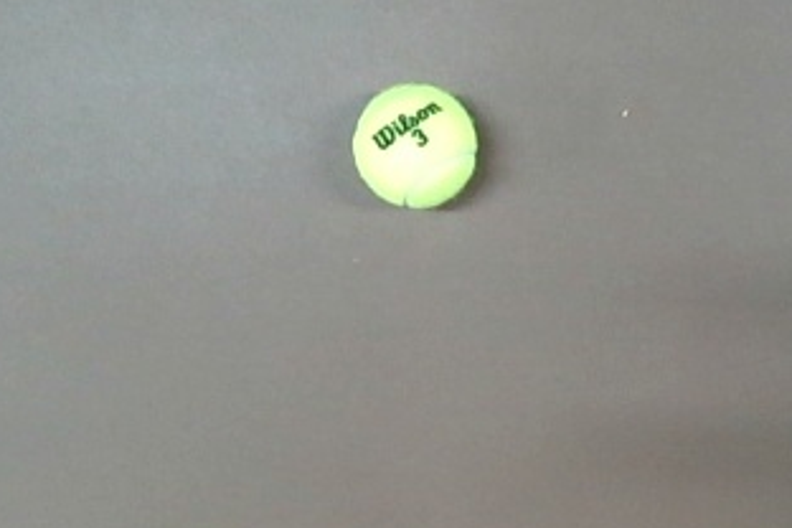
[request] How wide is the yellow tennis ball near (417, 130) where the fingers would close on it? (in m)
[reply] Roughly 0.067m.
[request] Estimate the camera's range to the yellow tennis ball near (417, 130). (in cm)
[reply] Roughly 52.8cm.
